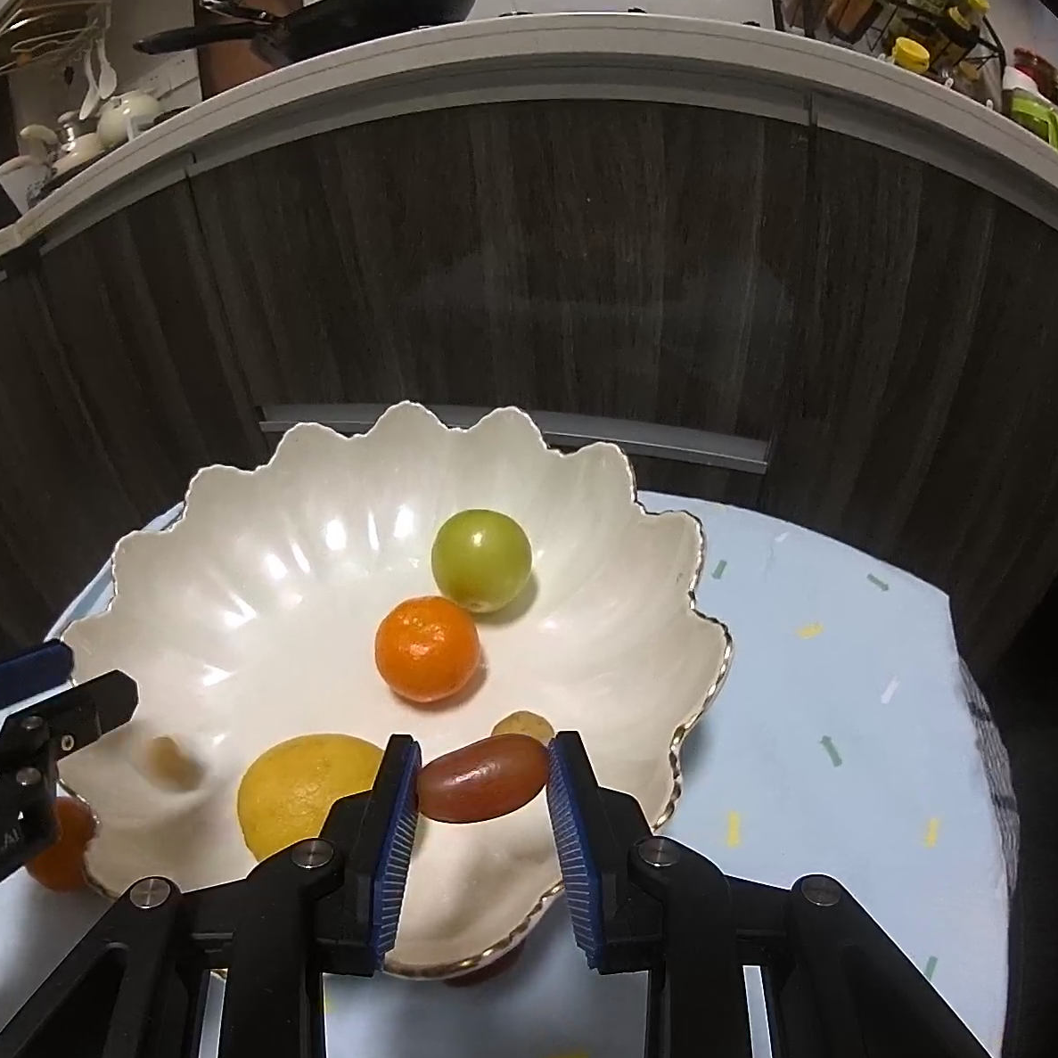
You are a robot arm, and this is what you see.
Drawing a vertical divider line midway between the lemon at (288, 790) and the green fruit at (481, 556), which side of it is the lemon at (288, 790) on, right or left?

left

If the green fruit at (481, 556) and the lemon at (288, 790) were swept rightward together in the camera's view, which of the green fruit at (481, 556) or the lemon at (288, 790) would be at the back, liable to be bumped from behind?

the lemon

